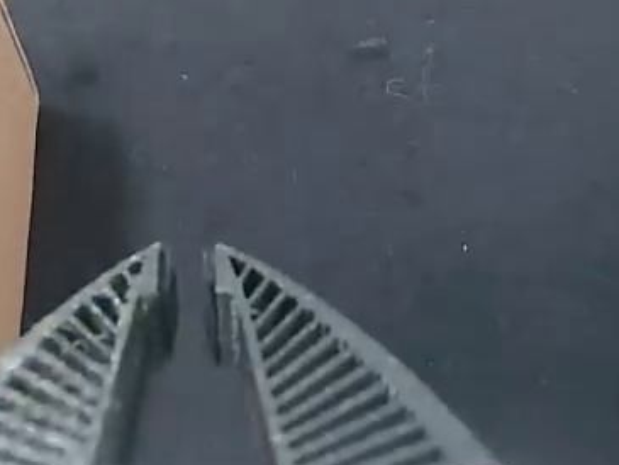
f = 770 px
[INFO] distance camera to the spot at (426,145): 239mm
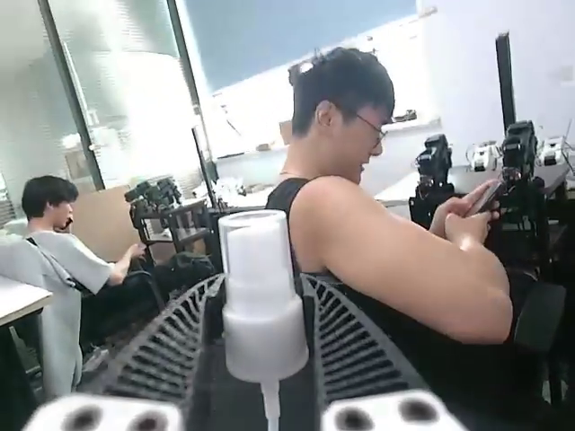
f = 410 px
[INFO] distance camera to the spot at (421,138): 2258mm
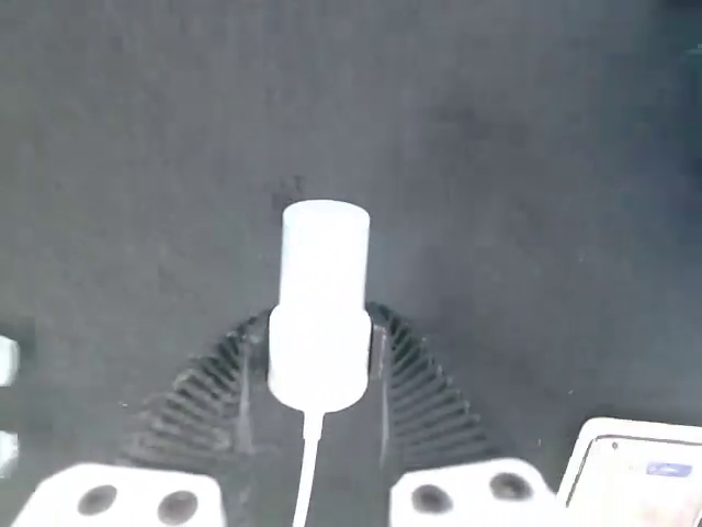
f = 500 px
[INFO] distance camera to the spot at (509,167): 187mm
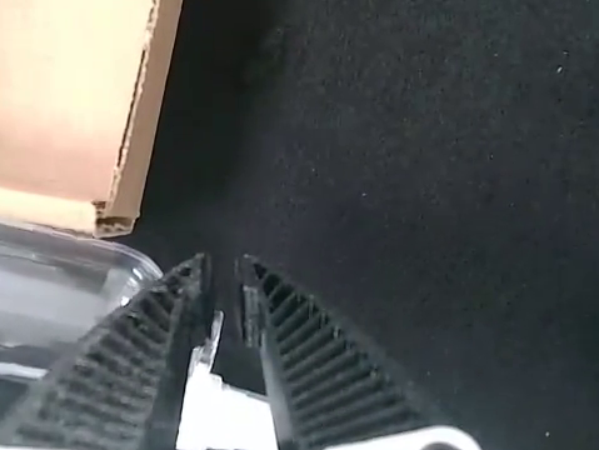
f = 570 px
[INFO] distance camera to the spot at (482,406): 184mm
